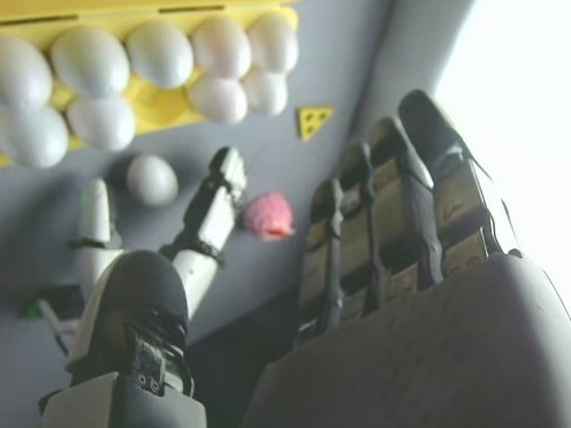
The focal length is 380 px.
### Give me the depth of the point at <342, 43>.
about 42.8 centimeters

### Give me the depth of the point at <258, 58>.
about 31.7 centimeters

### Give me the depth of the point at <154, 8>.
about 26.1 centimeters

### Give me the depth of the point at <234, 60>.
about 29.2 centimeters

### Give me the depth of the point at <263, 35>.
about 30.9 centimeters

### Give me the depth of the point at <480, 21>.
about 36.7 centimeters

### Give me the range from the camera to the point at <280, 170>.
about 54.7 centimeters

